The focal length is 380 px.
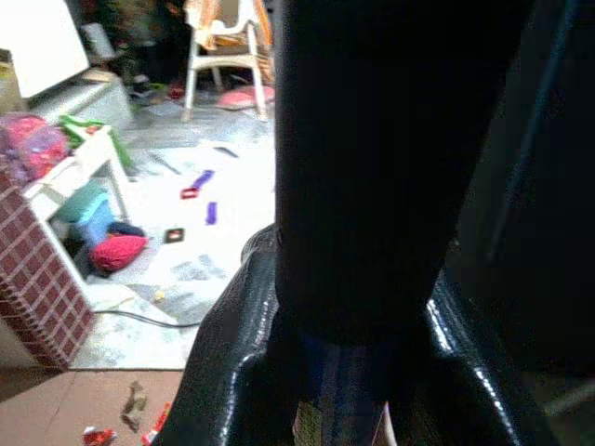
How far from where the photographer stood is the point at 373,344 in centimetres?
6.1

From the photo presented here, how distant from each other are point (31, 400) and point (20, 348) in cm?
13.4

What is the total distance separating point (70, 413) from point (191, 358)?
1123 millimetres

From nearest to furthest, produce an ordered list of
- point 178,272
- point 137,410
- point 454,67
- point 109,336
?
point 454,67
point 137,410
point 109,336
point 178,272

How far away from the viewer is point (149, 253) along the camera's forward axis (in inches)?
54.85

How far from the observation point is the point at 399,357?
0.07 m

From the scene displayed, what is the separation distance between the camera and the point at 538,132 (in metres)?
0.61

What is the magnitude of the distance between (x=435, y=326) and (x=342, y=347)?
0.01 meters

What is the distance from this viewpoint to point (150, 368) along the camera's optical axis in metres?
1.01

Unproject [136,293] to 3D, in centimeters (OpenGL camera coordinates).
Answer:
(-53.6, -24.5, -123.4)

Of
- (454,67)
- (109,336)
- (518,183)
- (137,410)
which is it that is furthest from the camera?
(109,336)

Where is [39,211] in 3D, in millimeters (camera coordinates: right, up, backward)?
(-700, 20, -1010)

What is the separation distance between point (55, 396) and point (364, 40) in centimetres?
121.3

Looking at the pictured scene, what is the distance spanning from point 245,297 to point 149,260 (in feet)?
4.62

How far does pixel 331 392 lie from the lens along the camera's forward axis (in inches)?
2.70

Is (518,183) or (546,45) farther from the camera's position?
(518,183)

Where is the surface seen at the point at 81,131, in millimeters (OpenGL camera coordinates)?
(-726, 291, -1248)

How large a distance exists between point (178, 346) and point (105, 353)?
0.672 ft

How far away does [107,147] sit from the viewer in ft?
4.37

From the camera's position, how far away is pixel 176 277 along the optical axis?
4.203ft

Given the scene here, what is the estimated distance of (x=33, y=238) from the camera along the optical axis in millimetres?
926

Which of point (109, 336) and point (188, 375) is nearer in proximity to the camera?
point (188, 375)
